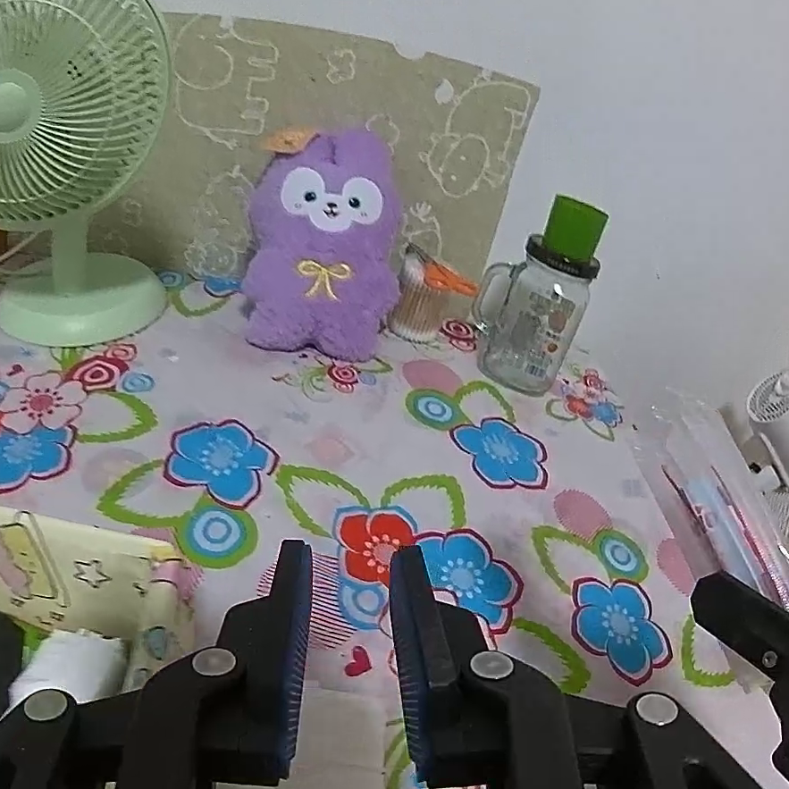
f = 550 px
Would the green fan at column 33, row 88 take up less of the picture if it were relocated to the purple plush toy at column 326, row 209's position?
Answer: yes
Exchanging the green fan at column 33, row 88 with the purple plush toy at column 326, row 209, does the purple plush toy at column 326, row 209 travel toward the image's left or right side?
Answer: left
Suppose a gust pushed the purple plush toy at column 326, row 209 rightward in the camera's view. Would that bring it nearer to the green fan at column 33, row 88 side to side?
Answer: no
If you rotated this photo by 180 degrees, would the green fan at column 33, row 88 be the higher of the two, compared with the purple plush toy at column 326, row 209?
Answer: no
Would the green fan at column 33, row 88 need a longer hook than the purple plush toy at column 326, row 209 to pull it in to the camera?
Answer: no
